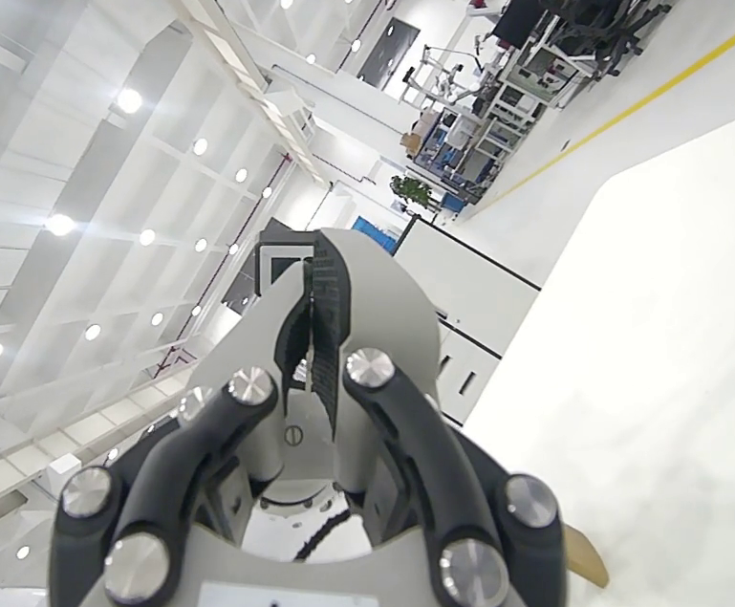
Out of pixel 725,194 and pixel 94,571, closest to the camera is pixel 94,571.
The depth of pixel 590,14 is 373.8 centimeters.
Pixel 158,520 lies at roughly 6.1 centimeters from the camera.
Looking through the camera, pixel 250,8 is about 401.2 centimeters away.
Along the camera's viewing axis, pixel 12,143 is 250.7 centimeters out.
